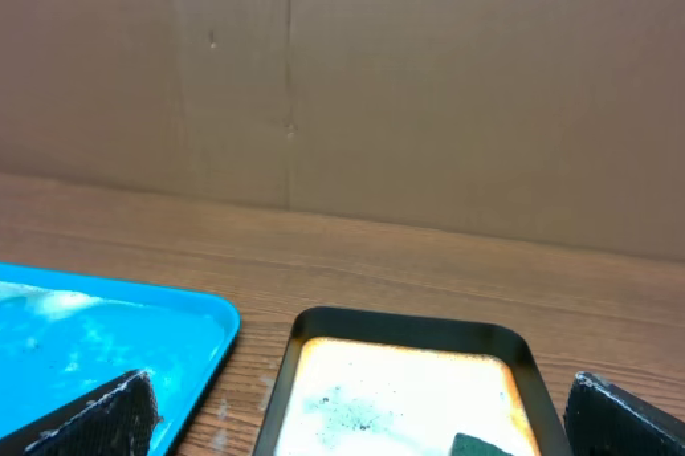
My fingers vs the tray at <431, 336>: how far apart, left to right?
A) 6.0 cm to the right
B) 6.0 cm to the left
A
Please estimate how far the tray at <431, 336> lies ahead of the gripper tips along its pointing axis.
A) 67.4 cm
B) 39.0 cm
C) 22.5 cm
C
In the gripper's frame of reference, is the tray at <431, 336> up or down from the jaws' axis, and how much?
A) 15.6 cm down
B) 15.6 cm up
A
